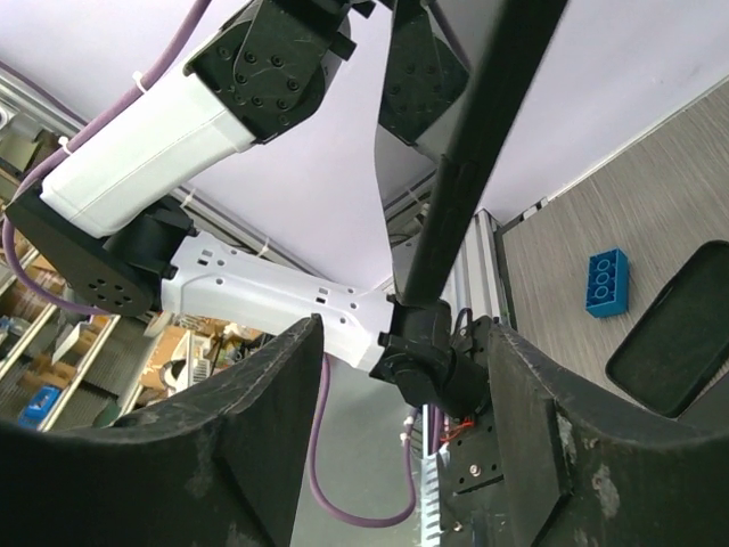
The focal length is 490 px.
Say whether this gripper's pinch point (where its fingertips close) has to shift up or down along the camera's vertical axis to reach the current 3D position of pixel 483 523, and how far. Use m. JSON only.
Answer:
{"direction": "down", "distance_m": 0.208}

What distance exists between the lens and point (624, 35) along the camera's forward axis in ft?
1.78

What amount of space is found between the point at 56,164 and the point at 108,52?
1.049ft

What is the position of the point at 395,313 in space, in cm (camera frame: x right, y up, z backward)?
(3.1, -3.8, -46.3)

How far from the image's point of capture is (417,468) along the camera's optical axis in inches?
21.25

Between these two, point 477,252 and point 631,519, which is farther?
point 477,252

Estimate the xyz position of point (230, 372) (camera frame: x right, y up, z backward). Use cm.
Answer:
(-2.7, -2.0, -10.3)

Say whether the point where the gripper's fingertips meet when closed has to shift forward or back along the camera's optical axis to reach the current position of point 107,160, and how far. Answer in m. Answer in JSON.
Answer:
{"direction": "forward", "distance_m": 0.189}

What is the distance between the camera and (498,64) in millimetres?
83

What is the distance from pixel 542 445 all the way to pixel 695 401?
0.34 metres

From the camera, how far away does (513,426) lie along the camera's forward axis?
4.23 inches

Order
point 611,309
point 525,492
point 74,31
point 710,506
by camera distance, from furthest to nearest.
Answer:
point 74,31 > point 611,309 > point 525,492 > point 710,506

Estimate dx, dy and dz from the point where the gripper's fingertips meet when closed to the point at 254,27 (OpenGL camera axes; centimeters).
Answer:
(-6.4, 13.6, -9.5)

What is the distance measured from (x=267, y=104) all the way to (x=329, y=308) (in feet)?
0.69

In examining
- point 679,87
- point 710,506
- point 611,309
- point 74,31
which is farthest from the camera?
point 74,31

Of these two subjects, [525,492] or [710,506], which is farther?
[525,492]

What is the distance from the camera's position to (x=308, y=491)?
685 mm

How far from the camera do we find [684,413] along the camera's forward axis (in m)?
0.34

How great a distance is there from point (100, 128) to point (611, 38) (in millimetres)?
534

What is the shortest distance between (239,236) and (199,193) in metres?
0.09

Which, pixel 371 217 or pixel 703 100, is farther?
pixel 371 217

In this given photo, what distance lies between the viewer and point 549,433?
0.08 metres

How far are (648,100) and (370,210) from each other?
0.40 meters

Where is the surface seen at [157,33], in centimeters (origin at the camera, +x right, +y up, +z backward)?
(-24.2, 28.3, -60.5)

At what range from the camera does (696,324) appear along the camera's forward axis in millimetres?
369

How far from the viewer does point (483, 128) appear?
9.3 centimetres

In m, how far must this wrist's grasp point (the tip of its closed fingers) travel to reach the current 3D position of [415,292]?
0.01
